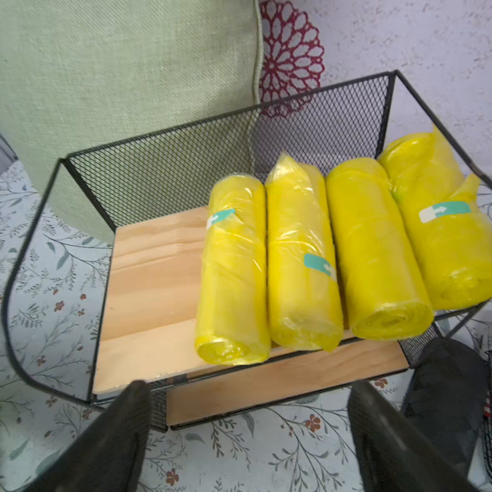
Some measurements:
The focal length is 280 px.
Which is nearer the gripper: the yellow roll at pixel (x=231, y=325), or the teal sticker at pixel (x=442, y=209)? Reply in plain English.
Answer:
Closer one's the yellow roll.
Test item: indicate whether the label at pixel (x=223, y=214) is located left or right of the gripper. Reply in plain English.
Answer:
Left for the label at pixel (x=223, y=214).
How far in front of the tool tip does the label at pixel (x=223, y=214) sit along the gripper's pointing direction, ignoring sideways offset? Reply in plain English.
Answer:
Still 137 mm.
